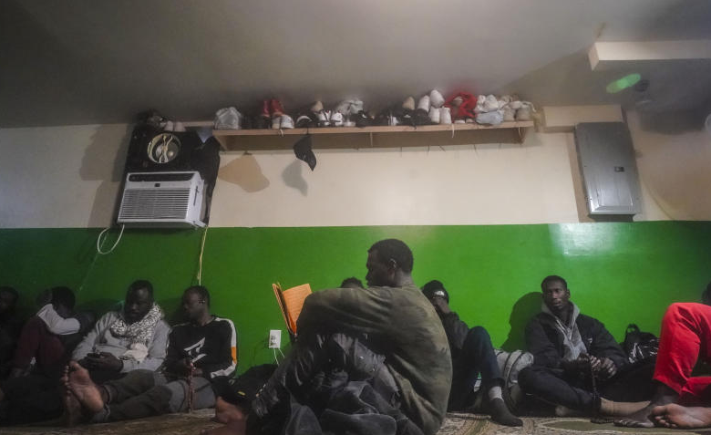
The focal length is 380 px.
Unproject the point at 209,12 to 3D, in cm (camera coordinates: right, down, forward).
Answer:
(-108, -152, 287)

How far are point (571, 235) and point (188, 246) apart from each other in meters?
3.59

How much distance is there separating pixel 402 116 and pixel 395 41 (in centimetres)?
75

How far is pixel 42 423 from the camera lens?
7.38ft

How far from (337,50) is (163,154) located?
2.13 m

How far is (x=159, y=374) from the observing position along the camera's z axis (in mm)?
2631

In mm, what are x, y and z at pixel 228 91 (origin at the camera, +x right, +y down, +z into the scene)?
(-1237, -1233, 3790)

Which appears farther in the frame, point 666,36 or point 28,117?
point 28,117

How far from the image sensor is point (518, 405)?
7.94 feet

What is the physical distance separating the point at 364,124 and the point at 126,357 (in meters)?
2.71

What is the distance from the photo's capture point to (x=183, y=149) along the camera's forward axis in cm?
394

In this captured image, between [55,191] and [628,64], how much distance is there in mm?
5616

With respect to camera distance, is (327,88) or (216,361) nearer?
(216,361)

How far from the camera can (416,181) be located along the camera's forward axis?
148 inches

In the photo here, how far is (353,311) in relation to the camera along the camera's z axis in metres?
1.42

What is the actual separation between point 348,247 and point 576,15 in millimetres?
2594

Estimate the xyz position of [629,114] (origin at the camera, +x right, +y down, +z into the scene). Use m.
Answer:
(2.83, -1.06, 3.79)

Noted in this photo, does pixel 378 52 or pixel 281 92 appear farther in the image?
pixel 281 92

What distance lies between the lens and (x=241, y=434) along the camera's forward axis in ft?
5.26

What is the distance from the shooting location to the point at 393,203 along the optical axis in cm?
370

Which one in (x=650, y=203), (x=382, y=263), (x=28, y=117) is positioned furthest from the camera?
(x=28, y=117)

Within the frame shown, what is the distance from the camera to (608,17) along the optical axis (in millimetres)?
2770

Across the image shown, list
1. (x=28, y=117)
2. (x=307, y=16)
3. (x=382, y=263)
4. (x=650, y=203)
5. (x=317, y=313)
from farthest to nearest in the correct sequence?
(x=28, y=117) > (x=650, y=203) > (x=307, y=16) > (x=382, y=263) > (x=317, y=313)
